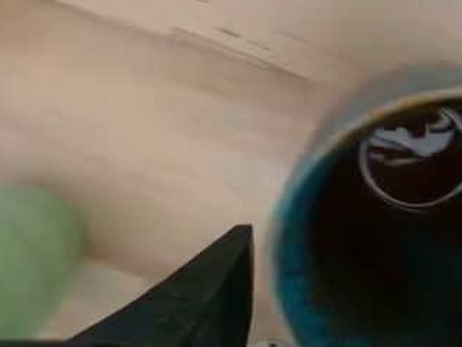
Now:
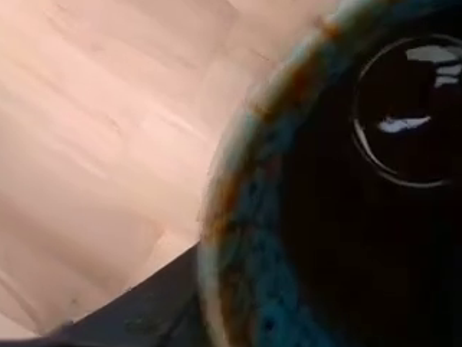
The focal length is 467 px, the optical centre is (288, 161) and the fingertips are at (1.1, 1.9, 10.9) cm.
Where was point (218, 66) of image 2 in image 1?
[302, 125]
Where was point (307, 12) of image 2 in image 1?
[366, 72]
